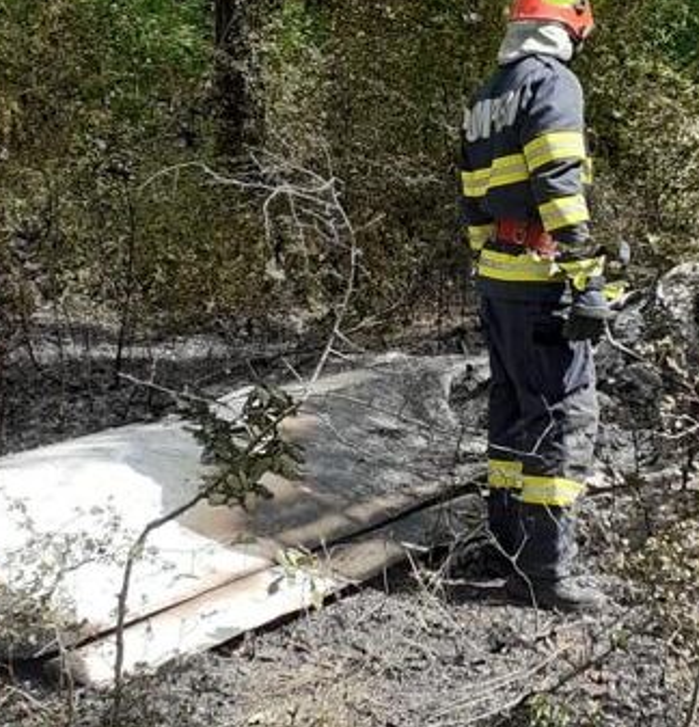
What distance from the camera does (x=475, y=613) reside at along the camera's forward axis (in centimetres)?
393

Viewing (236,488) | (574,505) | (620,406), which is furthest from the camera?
(620,406)

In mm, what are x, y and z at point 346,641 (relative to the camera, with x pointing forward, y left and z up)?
(3727, 6, -869)

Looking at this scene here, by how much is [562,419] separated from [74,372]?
3203 mm

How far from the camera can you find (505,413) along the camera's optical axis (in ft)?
14.1

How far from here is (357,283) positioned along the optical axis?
633 centimetres

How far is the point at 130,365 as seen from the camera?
21.4ft

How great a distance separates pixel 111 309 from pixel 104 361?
14.1 inches

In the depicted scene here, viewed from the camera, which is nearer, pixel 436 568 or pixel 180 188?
pixel 436 568

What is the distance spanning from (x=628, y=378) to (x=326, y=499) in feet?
5.42

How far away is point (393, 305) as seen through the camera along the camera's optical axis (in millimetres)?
6278

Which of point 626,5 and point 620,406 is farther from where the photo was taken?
point 626,5

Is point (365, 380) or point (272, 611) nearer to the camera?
point (272, 611)

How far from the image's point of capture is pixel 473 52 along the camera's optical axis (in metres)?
6.44

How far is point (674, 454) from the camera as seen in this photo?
4032 millimetres

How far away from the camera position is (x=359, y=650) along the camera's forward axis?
368cm

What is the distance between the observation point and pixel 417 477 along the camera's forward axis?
14.9ft

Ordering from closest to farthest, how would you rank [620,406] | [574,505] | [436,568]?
[574,505], [436,568], [620,406]

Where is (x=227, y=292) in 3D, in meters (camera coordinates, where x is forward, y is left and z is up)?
(6.33, 0.65, 0.38)

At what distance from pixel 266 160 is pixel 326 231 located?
0.55m

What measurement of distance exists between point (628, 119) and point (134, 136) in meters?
2.74

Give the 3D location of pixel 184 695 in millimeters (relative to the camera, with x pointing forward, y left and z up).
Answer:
(3398, 459, -932)

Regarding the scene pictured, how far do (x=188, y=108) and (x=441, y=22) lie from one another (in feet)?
5.23
